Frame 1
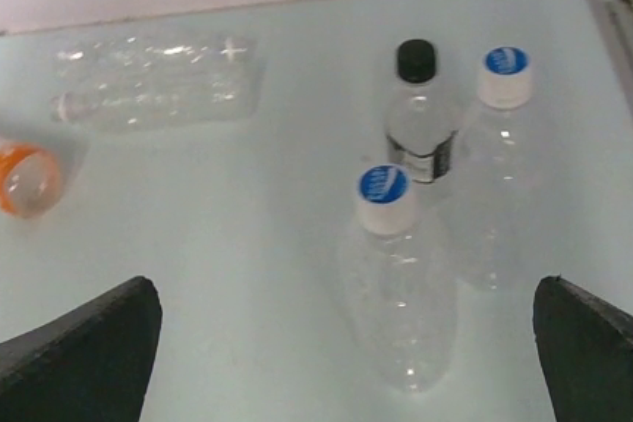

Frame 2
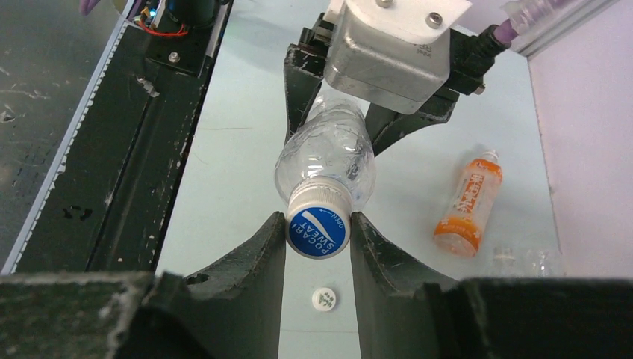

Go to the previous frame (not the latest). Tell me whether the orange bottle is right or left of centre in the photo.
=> left
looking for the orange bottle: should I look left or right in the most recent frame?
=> right
